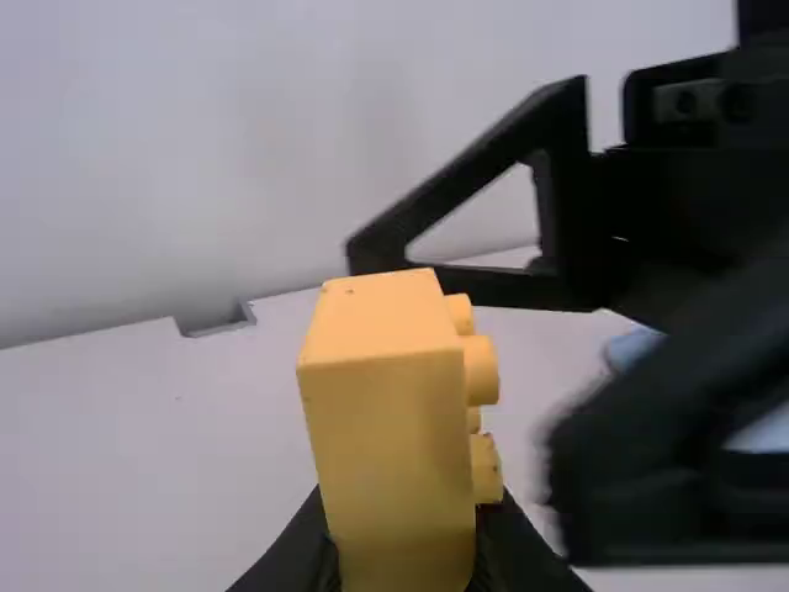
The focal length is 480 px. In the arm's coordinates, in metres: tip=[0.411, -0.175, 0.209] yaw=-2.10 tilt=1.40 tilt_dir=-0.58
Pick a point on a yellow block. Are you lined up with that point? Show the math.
Yellow block: at (388, 432)
Where the gripper would land if lowered vertically: (407, 475)
Gap right in the picture ≈ -0.012 m
Gap up in the picture ≈ -0.020 m (measured in the arm's xy plane; from this camera angle, the point appears above the landing spot)
Picture right, in the arm's axes = (cos(yaw), sin(yaw)) = (cos(-2.10), sin(-2.10)) = (-0.505, -0.863)
Picture up, in the arm's axes = (-sin(yaw), cos(yaw)) = (0.863, -0.505)
Move = gap right × picture right + gap up × picture up = -0.012 × (-0.505, -0.863) + (-0.020) × (0.863, -0.505) = (-0.011, 0.020) m
Goal = tip + move = (0.411, -0.175) + (-0.011, 0.020) = (0.400, -0.155) m
Distance to move = √((-0.011)² + 0.020²) = 0.023 m
Lined up (within 0.02 m)? 0.023 ≥ 0.02, so no
